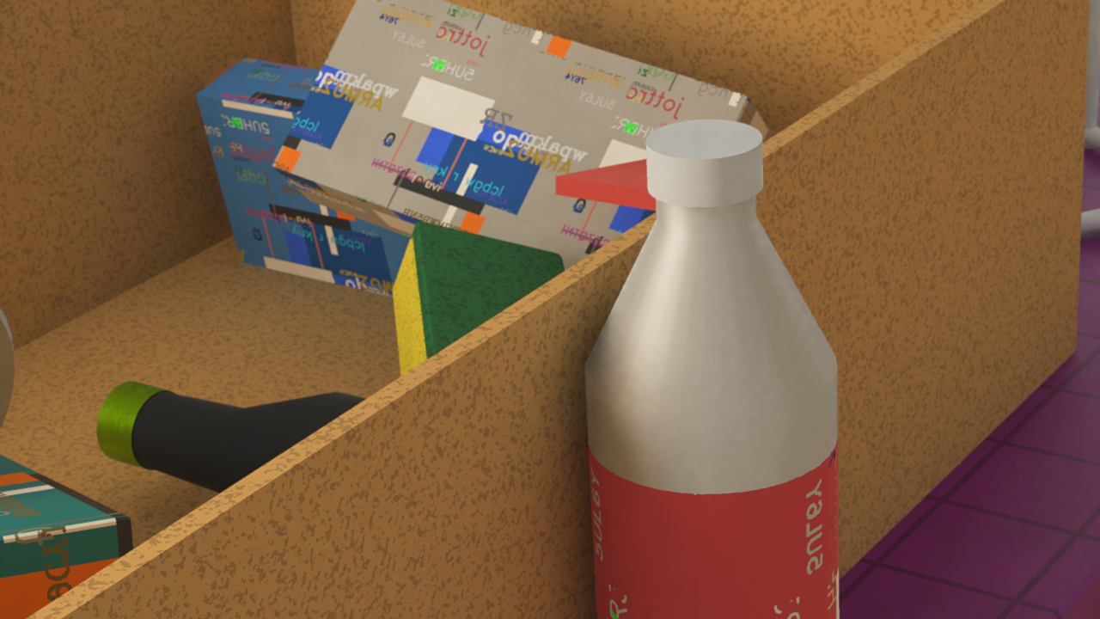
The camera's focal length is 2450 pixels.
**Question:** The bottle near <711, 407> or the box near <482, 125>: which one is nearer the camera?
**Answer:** the bottle

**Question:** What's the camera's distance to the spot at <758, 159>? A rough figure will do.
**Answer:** 0.63 m

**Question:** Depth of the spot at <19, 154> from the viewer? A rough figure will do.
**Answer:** 1.02 m

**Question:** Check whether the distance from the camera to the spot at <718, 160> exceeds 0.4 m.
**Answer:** yep

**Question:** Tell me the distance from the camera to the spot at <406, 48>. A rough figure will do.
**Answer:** 0.97 m

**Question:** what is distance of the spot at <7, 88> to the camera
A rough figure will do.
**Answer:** 1.01 m

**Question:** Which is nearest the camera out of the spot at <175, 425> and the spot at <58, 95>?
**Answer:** the spot at <175, 425>

